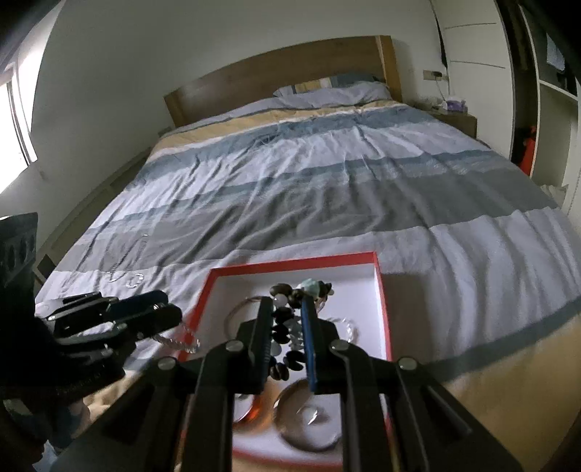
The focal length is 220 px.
Operator: The surface at <177, 68> — depth? No need to be exact. Tell me briefly.
Robot: I'd say 1.23 metres.
Operator: Please tell me the depth of the surface at <441, 216> as seen from the camera. No need to be exact. Tell me briefly.
Robot: Approximately 0.27 metres.
Operator: Distance of the surface at <398, 87> from the lens? No need to be exact. Tell me briefly.
Robot: Close to 1.15 metres.
Operator: Give me the direct distance from the surface at <148, 230> to the surface at <422, 301>. No need to be exact. Tell me briefly.
Robot: approx 0.59 metres
Operator: Check which of the surface at <422, 301> and the surface at <148, 230> is farther from the camera. Tell me briefly.
Robot: The surface at <148, 230> is further.
Operator: If I'm looking through this camera, how far away is the surface at <141, 114>? No need to be exact. Tell me briefly.
Robot: The camera is 1.48 metres from the surface at <141, 114>.
